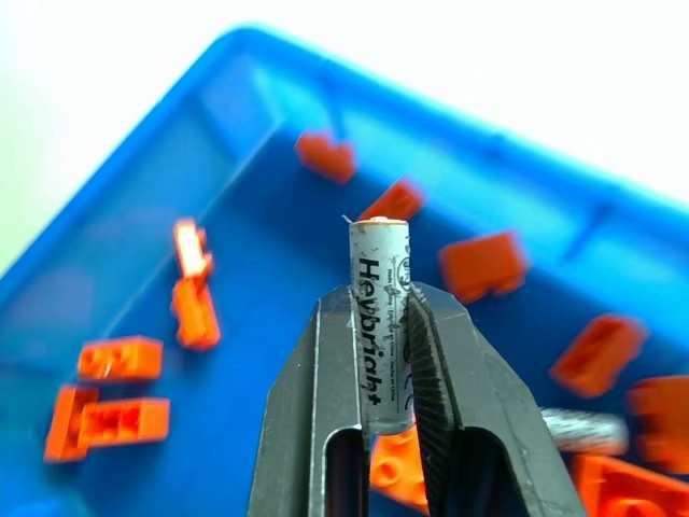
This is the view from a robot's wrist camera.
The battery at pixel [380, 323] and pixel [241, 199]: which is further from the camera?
pixel [241, 199]
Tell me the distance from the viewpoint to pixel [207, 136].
215 millimetres
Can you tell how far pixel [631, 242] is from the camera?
139 millimetres
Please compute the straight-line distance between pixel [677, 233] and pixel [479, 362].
97 millimetres
